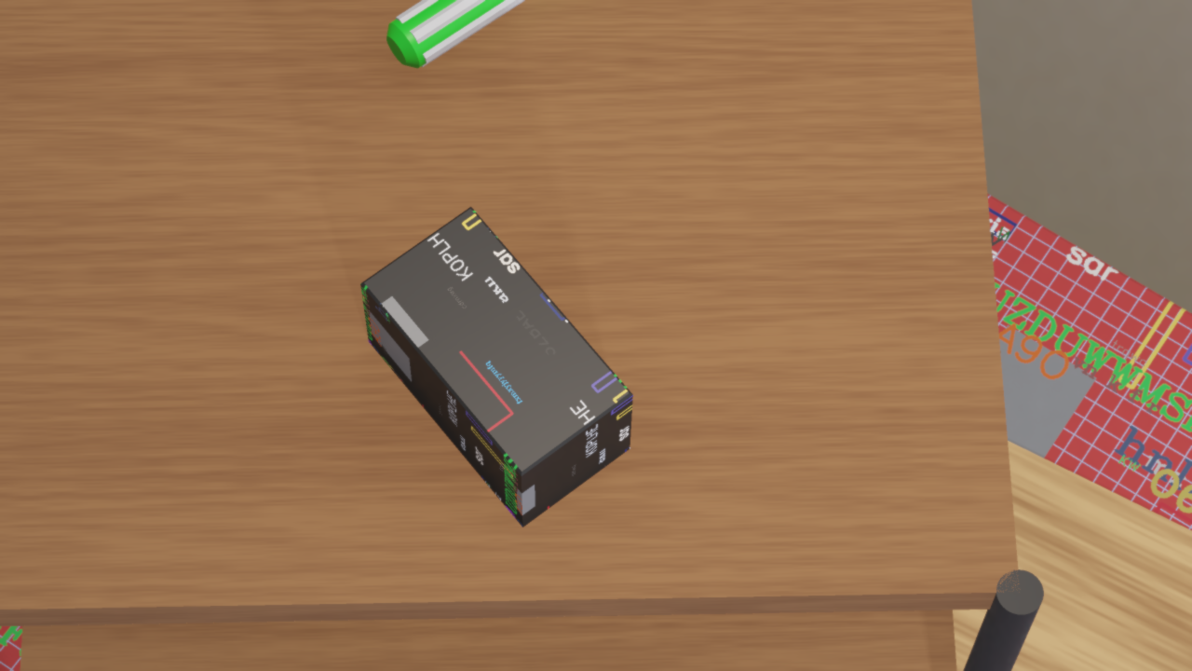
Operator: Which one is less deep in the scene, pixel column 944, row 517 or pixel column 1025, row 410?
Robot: pixel column 944, row 517
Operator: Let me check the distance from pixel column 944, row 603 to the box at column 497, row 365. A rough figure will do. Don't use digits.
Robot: fifteen centimetres
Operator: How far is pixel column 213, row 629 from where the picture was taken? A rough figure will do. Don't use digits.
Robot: one hundred four centimetres
